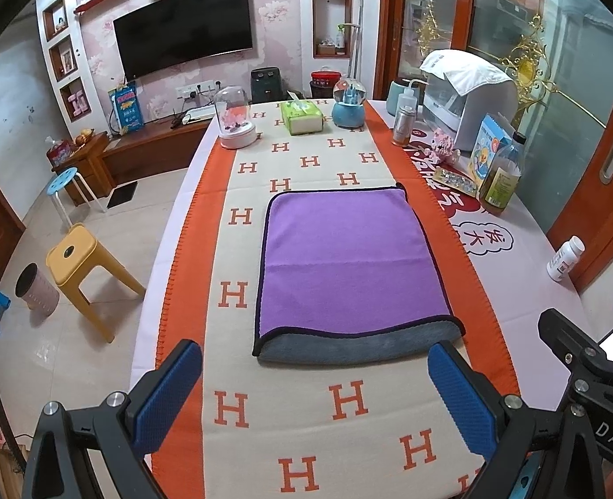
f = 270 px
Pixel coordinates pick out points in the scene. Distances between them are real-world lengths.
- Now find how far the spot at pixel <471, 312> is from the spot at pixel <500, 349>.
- It's about 3.1 in.
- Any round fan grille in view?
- No.
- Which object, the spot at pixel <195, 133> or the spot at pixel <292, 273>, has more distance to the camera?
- That's the spot at pixel <195, 133>.
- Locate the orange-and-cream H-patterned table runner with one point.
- <314, 417>
